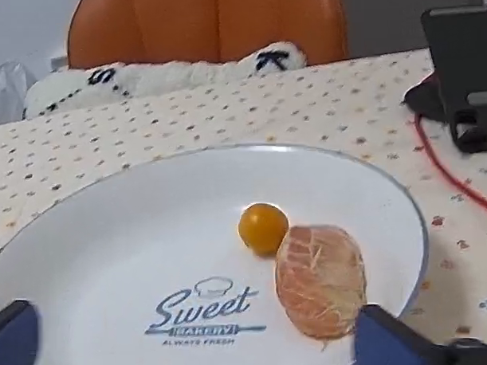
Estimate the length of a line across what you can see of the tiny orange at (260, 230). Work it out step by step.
Real span ≈ 2.5 cm
Endpoints: (251, 249), (273, 205)
Span in pixels = √((273 − 251)² + (249 − 205)²) = 49 px
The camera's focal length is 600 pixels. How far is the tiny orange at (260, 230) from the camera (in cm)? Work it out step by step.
Distance from the camera = focal length × real span / span in pixels = 600 × 2.5 / 49 = 30.6 cm
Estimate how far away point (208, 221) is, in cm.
33.3
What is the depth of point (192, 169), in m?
0.35
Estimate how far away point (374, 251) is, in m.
0.26
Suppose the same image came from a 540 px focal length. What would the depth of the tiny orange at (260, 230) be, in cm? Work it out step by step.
Distance from the camera = focal length × real span / span in pixels = 540 × 2.5 / 49 = 27.6 cm
